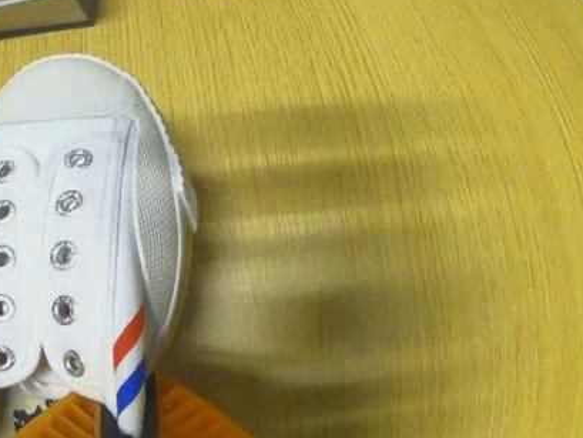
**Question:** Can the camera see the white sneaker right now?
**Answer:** yes

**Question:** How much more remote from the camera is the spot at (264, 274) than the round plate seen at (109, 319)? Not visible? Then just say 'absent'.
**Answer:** absent

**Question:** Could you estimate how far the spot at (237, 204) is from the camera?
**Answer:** 24.3 cm

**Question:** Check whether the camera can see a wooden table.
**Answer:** yes

